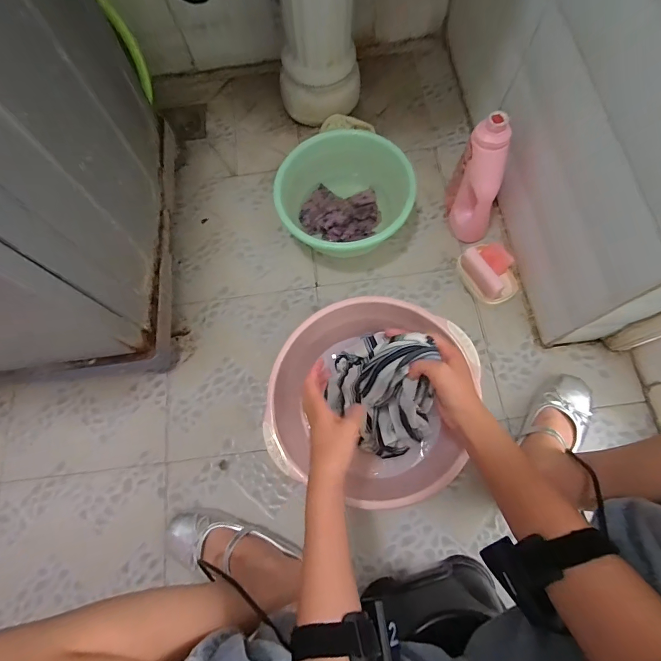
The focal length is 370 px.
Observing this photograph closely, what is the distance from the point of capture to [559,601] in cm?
30.2

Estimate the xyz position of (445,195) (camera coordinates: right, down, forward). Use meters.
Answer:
(0.249, -0.294, 0.805)

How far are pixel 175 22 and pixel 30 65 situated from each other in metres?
0.622

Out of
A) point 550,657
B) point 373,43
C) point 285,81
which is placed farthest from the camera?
point 373,43

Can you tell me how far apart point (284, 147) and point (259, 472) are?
72.0 cm

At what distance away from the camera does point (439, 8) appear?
903 millimetres

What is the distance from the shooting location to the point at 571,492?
0.454 m

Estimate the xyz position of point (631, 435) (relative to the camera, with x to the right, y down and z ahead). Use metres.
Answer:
(0.523, 0.183, 0.643)

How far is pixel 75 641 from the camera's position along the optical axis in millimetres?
252

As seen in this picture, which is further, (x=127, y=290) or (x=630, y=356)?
(x=630, y=356)

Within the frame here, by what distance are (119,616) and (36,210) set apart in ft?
1.326

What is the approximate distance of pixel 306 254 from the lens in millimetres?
778

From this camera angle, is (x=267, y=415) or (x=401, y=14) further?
(x=401, y=14)

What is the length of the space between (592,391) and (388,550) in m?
0.446

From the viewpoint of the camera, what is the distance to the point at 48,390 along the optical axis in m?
0.700

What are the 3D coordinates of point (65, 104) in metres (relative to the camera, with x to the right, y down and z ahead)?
(-0.327, -0.279, 0.456)

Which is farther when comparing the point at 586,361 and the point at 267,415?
the point at 586,361

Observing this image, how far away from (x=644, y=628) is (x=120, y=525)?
0.701 meters

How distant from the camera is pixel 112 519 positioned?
2.096 ft

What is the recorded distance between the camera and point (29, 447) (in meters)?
0.671

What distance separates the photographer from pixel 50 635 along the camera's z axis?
249mm

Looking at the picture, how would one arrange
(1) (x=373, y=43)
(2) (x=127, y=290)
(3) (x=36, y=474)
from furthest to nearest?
(1) (x=373, y=43) > (3) (x=36, y=474) > (2) (x=127, y=290)

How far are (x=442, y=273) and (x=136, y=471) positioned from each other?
691 mm
